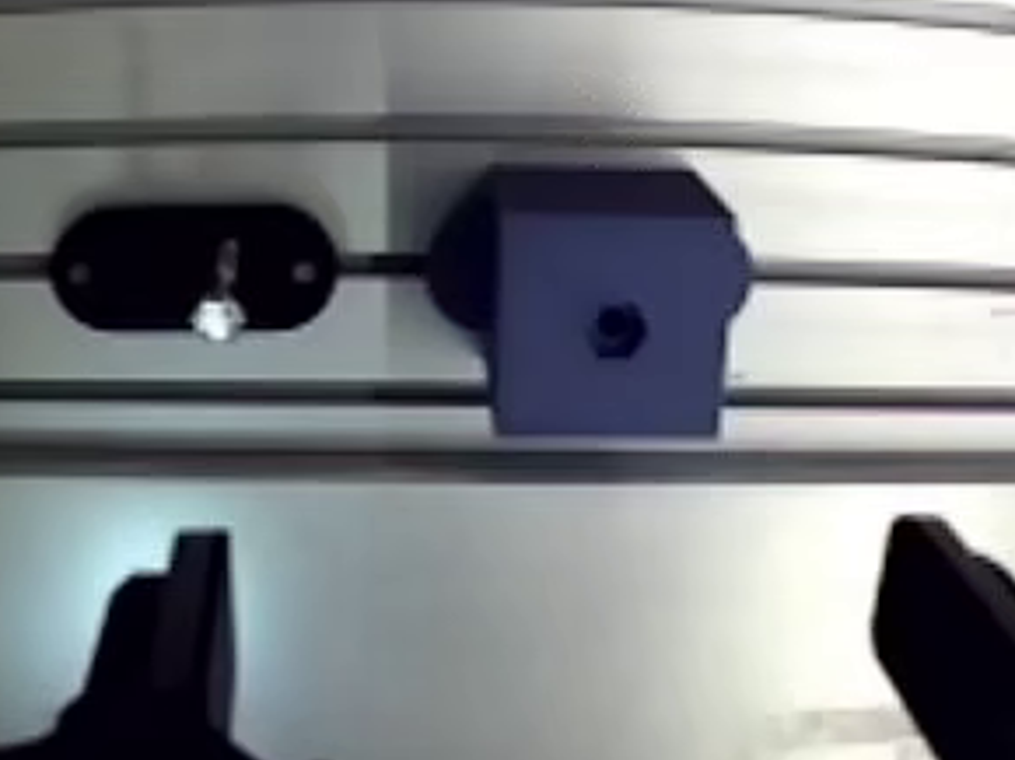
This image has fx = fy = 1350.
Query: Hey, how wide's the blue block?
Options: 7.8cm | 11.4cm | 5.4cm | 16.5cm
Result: 7.8cm
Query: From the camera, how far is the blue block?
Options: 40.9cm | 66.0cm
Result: 40.9cm
